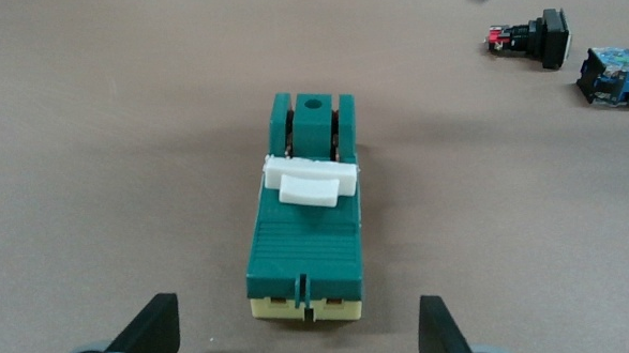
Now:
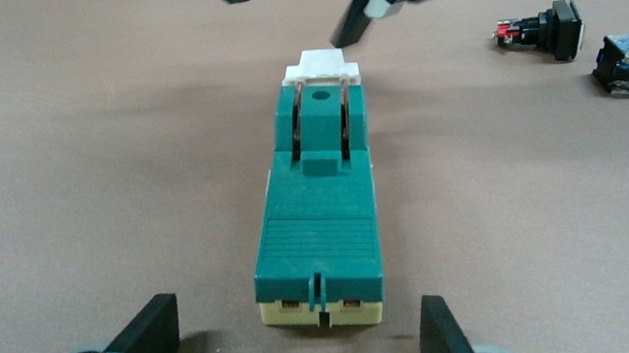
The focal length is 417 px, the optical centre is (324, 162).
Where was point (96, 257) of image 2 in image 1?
[100, 249]
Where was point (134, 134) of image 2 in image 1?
[135, 129]
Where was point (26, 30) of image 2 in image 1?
[27, 17]
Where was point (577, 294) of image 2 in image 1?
[539, 297]
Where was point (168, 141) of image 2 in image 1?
[168, 138]
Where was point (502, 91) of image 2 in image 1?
[489, 98]
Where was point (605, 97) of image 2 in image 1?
[586, 108]
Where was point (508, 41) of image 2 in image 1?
[498, 47]
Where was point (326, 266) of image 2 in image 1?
[311, 268]
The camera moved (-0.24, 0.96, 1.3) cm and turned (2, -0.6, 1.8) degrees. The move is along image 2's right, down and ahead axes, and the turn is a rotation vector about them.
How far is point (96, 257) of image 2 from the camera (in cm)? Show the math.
Same point in image 1: (100, 249)
Lens distortion: small
Without the rotation = (100, 249) rotated by (-2, 0.6, -1.8) degrees = (107, 271)
Shift in y = 271 - 257 = 14 px
Pixels from centre = 271 - 162 = 109 px
Depth = (focal length · move down - pixels from centre · move ahead) / shift = (417 · 0.96 - 109 · 1.3) / 14 = (400.32 - 141.7) / 14 = 258.62 / 14 = 18.5 cm
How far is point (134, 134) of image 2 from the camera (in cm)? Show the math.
Same point in image 1: (135, 129)
Lens distortion: small
Without the rotation = (135, 129) rotated by (-2, 0.6, -1.8) degrees = (140, 150)
Shift in y = 150 - 134 = 16 px
Pixels from centre = 150 - 162 = -12 px
Depth = (focal length · move down - pixels from centre · move ahead) / shift = (417 · 0.96 - (-12) · 1.3) / 16 = (400.32 - (-15.6)) / 16 = 415.92 / 16 = 26.0 cm
